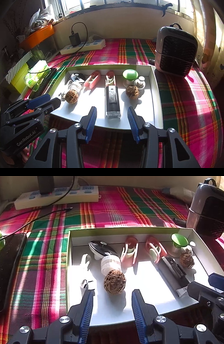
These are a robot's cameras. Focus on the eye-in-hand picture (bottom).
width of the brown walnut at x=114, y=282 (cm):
2.7
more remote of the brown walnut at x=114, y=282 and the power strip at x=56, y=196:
power strip
